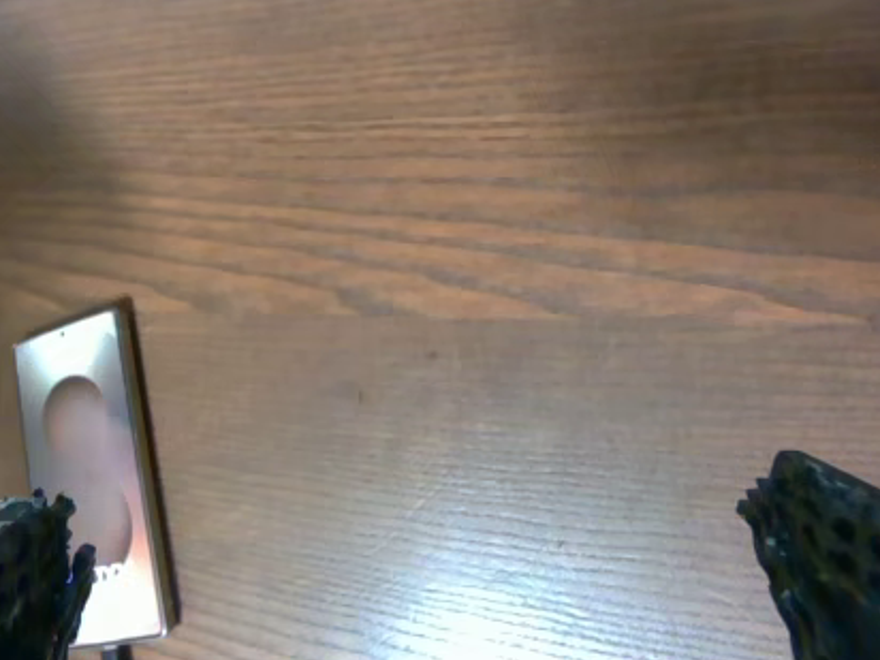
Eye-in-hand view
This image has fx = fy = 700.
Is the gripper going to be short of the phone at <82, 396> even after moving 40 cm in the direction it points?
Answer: no
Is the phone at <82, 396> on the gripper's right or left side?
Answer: left
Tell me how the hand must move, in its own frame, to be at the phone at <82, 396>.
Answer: left 16.1 cm / down 13.2 cm / forward 23.2 cm
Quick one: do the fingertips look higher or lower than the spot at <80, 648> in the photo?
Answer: higher
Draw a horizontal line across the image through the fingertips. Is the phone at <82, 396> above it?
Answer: yes
